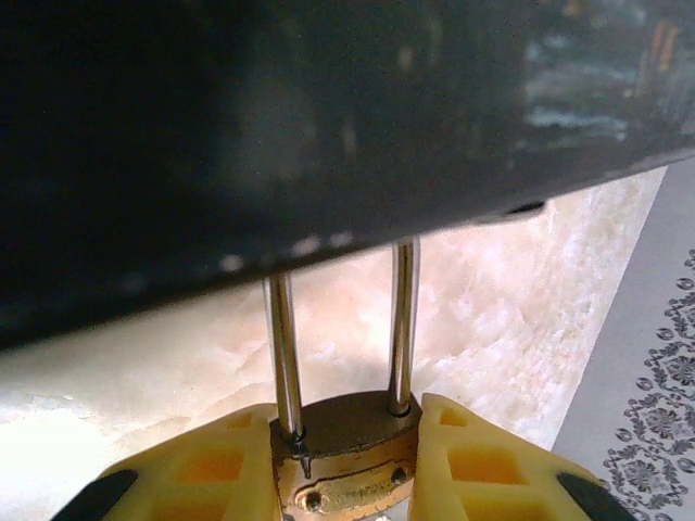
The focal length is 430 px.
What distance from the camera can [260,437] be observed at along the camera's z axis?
72mm

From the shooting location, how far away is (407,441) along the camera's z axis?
0.259 feet

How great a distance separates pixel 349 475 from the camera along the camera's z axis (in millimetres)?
81

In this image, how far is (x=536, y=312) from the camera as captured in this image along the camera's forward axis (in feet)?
0.955

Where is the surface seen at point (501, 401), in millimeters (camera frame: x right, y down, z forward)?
(111, 94, 292)

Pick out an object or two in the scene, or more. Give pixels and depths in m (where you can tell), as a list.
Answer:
- brass padlock [345, 457]: 0.079 m
- painted tin box [273, 130]

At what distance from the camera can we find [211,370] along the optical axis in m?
0.122

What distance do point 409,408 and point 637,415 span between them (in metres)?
0.503

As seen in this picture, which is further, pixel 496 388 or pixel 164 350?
pixel 496 388

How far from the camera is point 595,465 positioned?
0.468 metres

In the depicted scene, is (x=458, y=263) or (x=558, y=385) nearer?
(x=458, y=263)

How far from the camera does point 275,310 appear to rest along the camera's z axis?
0.246 ft

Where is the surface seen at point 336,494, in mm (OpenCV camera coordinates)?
(-1, 44, 82)

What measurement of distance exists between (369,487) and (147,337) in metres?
0.064

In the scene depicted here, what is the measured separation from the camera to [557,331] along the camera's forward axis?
1.101ft

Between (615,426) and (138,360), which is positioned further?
(615,426)

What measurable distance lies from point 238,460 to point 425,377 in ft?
0.499

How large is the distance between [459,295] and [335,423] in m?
0.139
